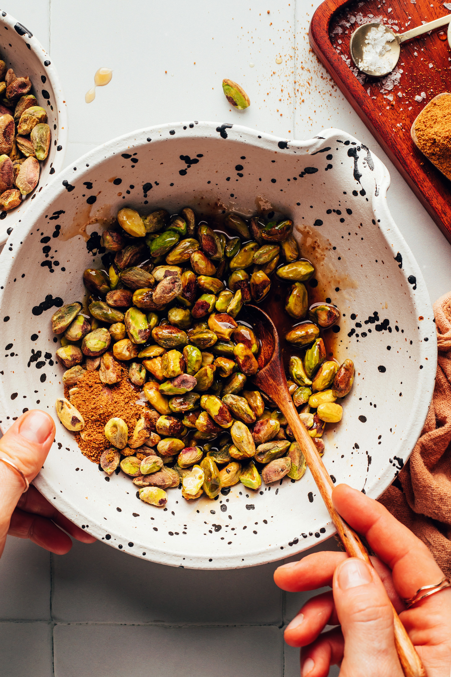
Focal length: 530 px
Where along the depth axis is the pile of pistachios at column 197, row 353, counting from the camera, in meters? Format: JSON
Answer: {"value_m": 0.290}
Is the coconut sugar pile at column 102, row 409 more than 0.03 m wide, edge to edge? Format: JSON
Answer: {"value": true}
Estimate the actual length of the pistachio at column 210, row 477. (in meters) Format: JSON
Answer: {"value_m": 0.022}
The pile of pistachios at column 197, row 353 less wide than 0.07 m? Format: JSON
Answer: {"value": false}
